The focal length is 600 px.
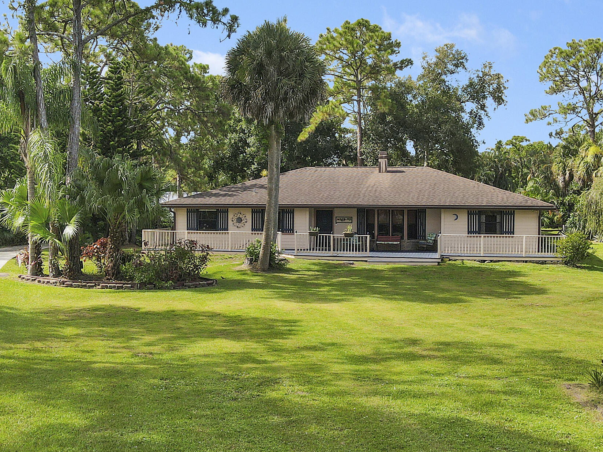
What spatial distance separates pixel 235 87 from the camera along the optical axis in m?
23.2

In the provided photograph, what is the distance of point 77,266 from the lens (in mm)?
20234

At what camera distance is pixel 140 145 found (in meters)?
39.7

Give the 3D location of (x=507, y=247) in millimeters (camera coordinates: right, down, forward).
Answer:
(9726, 995, 27860)

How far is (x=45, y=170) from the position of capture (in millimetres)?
19019

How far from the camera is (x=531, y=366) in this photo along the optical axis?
10034mm

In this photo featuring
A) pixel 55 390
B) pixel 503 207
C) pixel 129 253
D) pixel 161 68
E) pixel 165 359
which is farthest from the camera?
pixel 161 68

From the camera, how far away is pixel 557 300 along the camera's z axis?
17918 mm

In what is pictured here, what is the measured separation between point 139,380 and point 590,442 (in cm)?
610

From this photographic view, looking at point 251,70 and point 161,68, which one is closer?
point 251,70

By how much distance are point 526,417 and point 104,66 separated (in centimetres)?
3839

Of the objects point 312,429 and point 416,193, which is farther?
point 416,193

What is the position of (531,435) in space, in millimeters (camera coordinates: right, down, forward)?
(2669, 2432, 6931)

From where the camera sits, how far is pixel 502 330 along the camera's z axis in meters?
13.2

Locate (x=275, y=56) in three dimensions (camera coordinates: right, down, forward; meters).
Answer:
(-0.99, -6.49, 22.58)

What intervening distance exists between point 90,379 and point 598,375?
24.7 ft

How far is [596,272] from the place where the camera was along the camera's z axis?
25.0m

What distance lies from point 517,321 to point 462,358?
179 inches

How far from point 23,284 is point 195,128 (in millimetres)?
26994

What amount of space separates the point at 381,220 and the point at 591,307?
15.8 meters

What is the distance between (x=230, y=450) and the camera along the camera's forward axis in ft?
21.0

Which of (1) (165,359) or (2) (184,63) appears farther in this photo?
(2) (184,63)

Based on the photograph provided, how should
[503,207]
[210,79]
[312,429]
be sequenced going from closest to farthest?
[312,429]
[503,207]
[210,79]
